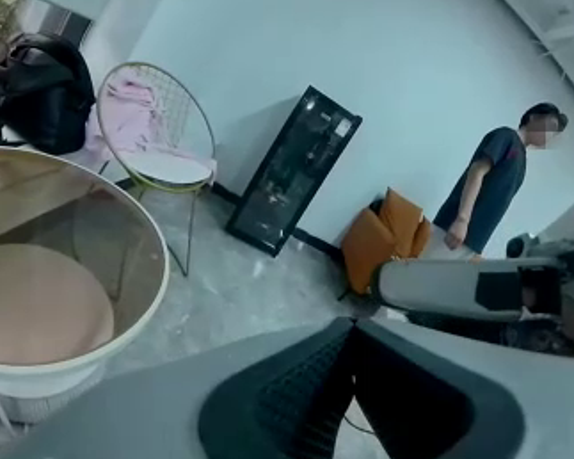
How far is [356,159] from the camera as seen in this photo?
197.1 cm

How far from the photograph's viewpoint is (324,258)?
2.219m

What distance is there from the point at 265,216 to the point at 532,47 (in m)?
2.856

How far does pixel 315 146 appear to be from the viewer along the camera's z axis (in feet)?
5.209

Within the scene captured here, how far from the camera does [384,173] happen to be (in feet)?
6.579

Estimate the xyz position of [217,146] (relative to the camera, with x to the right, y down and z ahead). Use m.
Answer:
(-0.535, -0.605, 1.977)

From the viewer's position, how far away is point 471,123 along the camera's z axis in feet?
5.910

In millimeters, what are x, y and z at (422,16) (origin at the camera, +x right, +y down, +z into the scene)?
(981, -1649, 1495)

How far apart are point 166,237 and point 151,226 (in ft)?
2.496

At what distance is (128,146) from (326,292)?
1405 mm

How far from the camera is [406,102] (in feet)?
5.832

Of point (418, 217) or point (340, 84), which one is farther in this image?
point (418, 217)

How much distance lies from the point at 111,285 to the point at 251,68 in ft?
5.424

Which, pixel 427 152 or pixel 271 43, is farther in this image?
pixel 427 152

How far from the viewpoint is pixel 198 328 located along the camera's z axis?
3.501 ft

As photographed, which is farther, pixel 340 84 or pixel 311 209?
pixel 311 209

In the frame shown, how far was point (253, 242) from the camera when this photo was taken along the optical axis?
1807 millimetres
